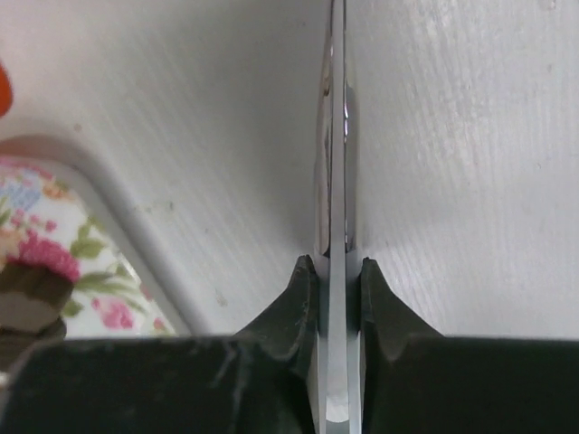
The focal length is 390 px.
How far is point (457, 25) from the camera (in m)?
0.12
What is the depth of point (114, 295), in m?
0.17
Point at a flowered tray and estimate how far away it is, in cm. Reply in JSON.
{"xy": [30, 223], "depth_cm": 15.0}
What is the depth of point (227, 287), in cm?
16.9
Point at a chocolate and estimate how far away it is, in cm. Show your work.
Position in the image: (22, 298)
Edges: (6, 327), (37, 267)
Span in the image = √((37 - 6)² + (327 - 267)²) = 68 px
Physical span ≈ 2.6 cm
Depth = focal length × physical span / span in the image = 390 × 2.6 / 68 = 14.9 cm
